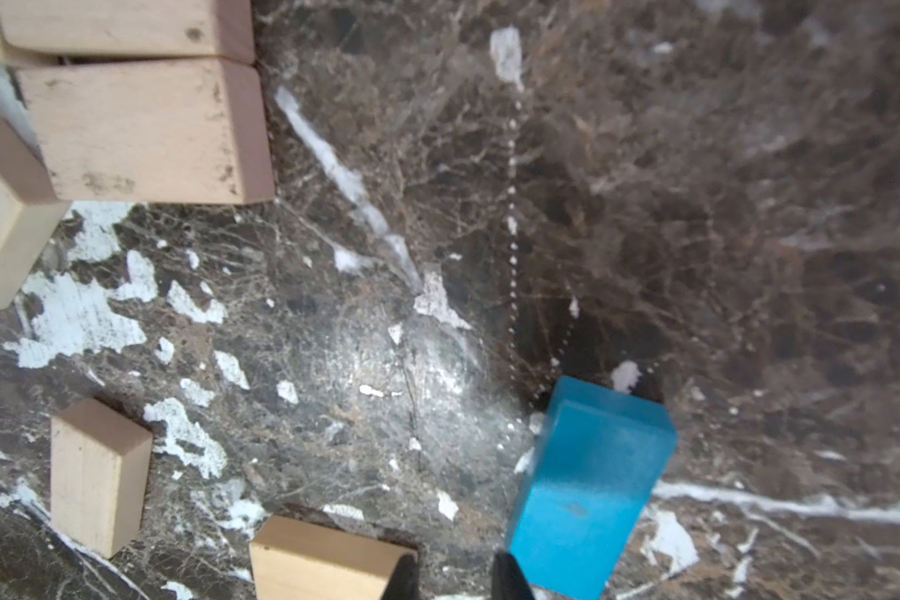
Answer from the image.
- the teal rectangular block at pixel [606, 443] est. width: 3.0cm
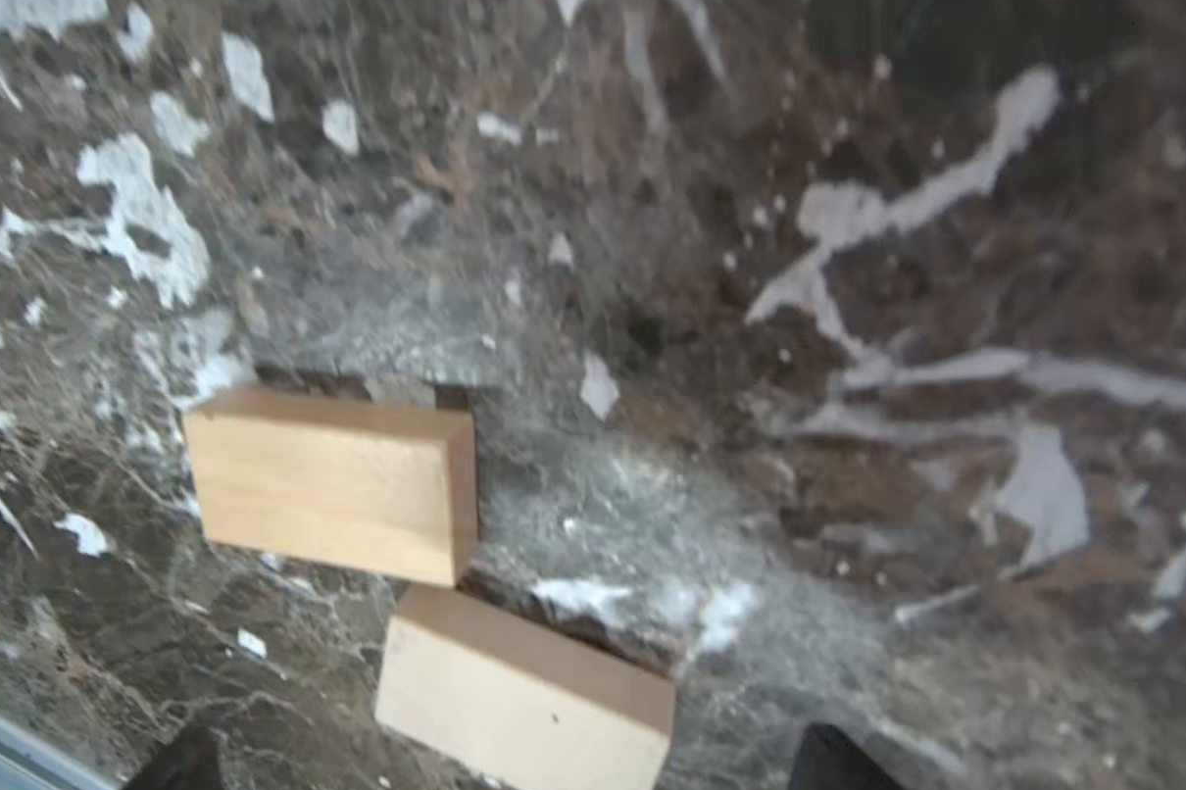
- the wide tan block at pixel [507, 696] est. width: 3.2cm
